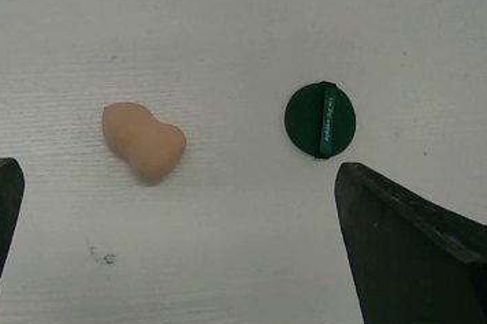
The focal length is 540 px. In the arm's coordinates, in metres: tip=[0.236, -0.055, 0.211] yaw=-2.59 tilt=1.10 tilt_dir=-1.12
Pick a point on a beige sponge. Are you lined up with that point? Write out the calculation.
Beige sponge: pixel (147, 142)
Going straight down, the gripper lands at: (132, 198)
Offset right in the picture ≈ 0.006 m
Offset up in the picture ≈ 0.032 m
Picture right, in the arm's axes = (cos(yaw), sin(yaw)) = (cos(-2.59), sin(-2.59)) = (-0.852, -0.524)
Picture up, in the arm's axes = (-sin(yaw), cos(yaw)) = (0.524, -0.852)
Move = offset right * picture right + offset up * picture up = 0.006 * (-0.852, -0.524) + 0.032 * (0.524, -0.852) = (0.012, -0.030) m
Target = tip + move = (0.236, -0.055) + (0.012, -0.030) = (0.248, -0.085) m
Distance to move = sqrt(0.012^2 + (-0.030)^2) = 0.032 m
Lined up (within 0.02 m)? 0.032 >= 0.02, so no
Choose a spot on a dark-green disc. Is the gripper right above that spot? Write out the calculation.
Dark-green disc: pixel (320, 115)
Going straight down, the gripper lands at: (132, 198)
Offset right in the picture ≈ 0.125 m
Offset up in the picture ≈ 0.057 m
Picture right, in the arm's axes = (cos(yaw), sin(yaw)) = (cos(-2.59), sin(-2.59)) = (-0.852, -0.524)
Picture up, in the arm's axes = (-sin(yaw), cos(yaw)) = (0.524, -0.852)
Move = offset right * picture right + offset up * picture up = 0.125 * (-0.852, -0.524) + 0.057 * (0.524, -0.852) = (-0.077, -0.114) m
Target = tip + move = (0.236, -0.055) + (-0.077, -0.114) = (0.159, -0.169) m
Distance to move = sqrt((-0.077)^2 + (-0.114)^2) = 0.138 m
Lined up (within 0.02 m)? 0.138 >= 0.02, so no
